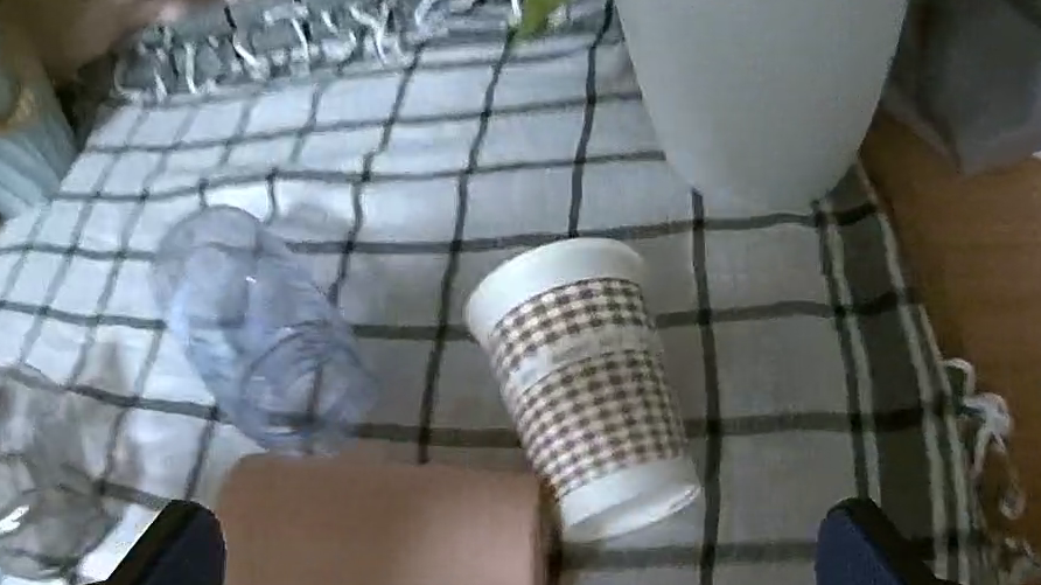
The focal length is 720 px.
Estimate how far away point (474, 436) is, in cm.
29.7
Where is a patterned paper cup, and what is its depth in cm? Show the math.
Location: (563, 320)
Endpoints: (510, 408), (661, 369)
Size in the image = sqrt((661 - 510)^2 + (408 - 369)^2) = 156 px
Actual size ≈ 5.4 cm
Distance from the camera = focal length * actual size / size in the image = 720 * 5.4 / 156 = 24.9 cm
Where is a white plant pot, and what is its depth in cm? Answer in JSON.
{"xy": [763, 46], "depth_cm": 25.0}
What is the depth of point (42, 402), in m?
0.353
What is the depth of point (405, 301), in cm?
34.8
